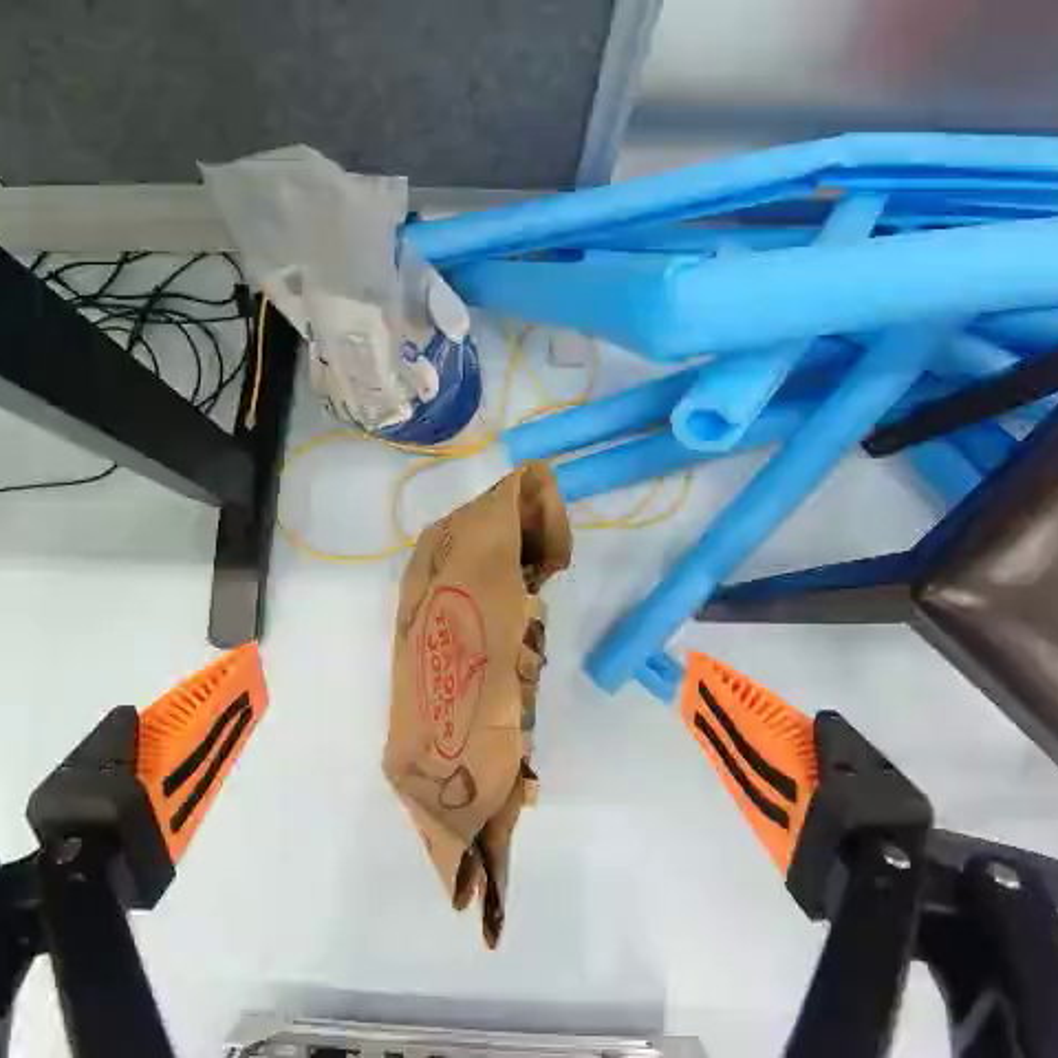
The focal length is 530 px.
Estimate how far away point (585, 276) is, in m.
0.48
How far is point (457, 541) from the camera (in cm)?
56.3
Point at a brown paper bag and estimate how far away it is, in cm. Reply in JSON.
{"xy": [468, 640], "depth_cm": 54.2}
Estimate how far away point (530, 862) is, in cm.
71.2
